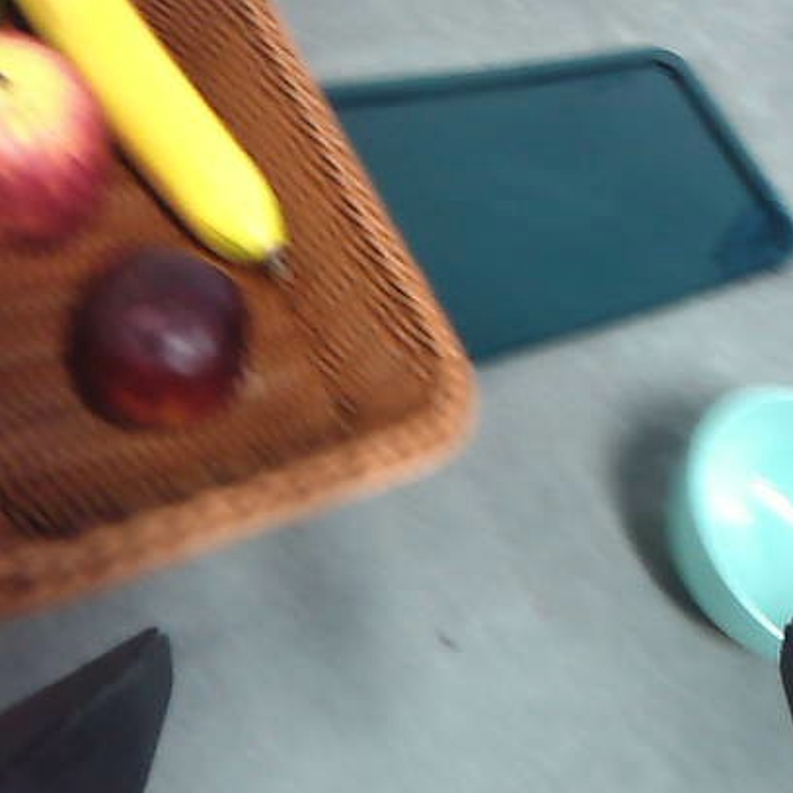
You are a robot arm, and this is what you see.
> If the plum were moved across to the opposite side of the gripper, which way would it go in the image, left or right?
Right.
> Laying a cloth over one half of the frame, right or left, which half leaves the plum uncovered?
Right.
> Is the left half of the image free of the banana?
No.
> Which way should the camera turn, left or right, for the banana to still be visible after whatever is at the centre of the current view has left the frame?
Left.
